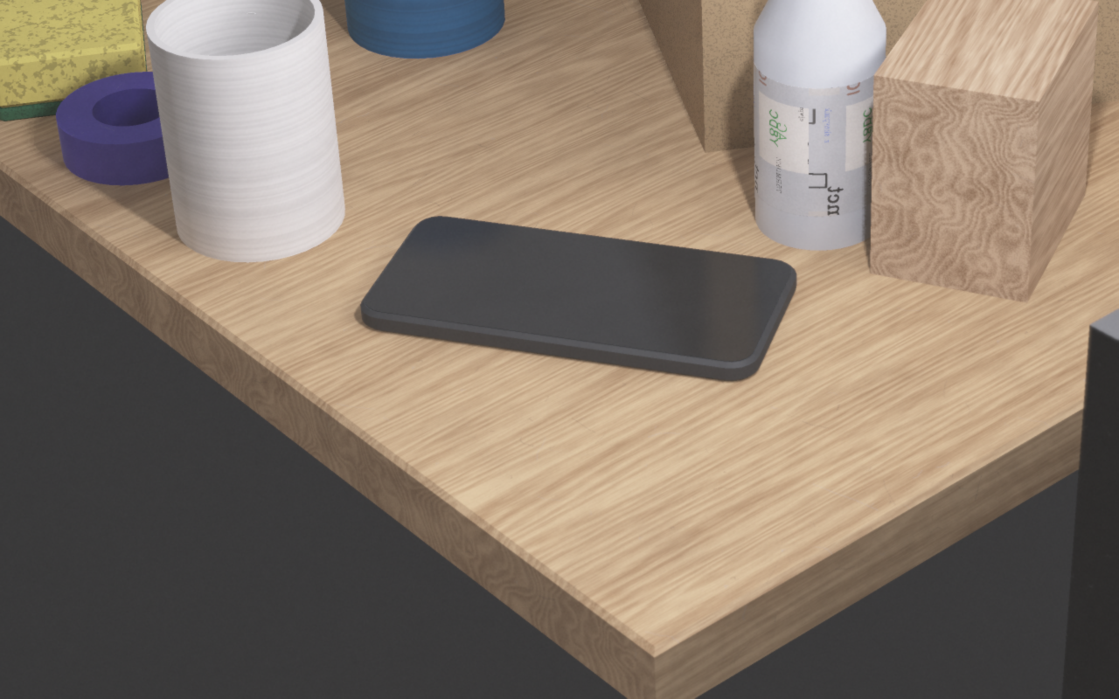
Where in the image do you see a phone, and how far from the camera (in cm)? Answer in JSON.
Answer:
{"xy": [582, 297], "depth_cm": 95.9}

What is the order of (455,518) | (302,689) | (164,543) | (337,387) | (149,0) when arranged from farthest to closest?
1. (164,543)
2. (302,689)
3. (149,0)
4. (337,387)
5. (455,518)

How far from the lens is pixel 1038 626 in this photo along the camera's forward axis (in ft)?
6.971

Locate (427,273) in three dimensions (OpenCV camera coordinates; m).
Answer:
(-0.049, -0.028, 0.978)

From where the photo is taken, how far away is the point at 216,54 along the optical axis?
1024 mm

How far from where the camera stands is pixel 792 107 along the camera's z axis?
96.2cm

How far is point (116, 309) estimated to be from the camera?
2.589 meters

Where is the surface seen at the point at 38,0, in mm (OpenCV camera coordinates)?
(-226, -151, 1140)

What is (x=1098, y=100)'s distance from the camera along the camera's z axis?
1.076 meters

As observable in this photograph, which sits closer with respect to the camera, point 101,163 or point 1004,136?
point 1004,136

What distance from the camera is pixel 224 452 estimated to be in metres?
2.382

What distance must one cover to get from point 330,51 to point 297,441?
0.834ft

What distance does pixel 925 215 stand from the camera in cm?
95.4

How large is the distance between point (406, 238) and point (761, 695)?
3.736 feet

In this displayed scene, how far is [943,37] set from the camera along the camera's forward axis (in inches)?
37.51

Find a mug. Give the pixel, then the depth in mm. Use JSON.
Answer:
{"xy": [247, 125], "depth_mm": 973}

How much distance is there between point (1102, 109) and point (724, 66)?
16.0 centimetres

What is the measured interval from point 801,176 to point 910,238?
0.048 metres

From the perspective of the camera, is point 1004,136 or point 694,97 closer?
point 1004,136
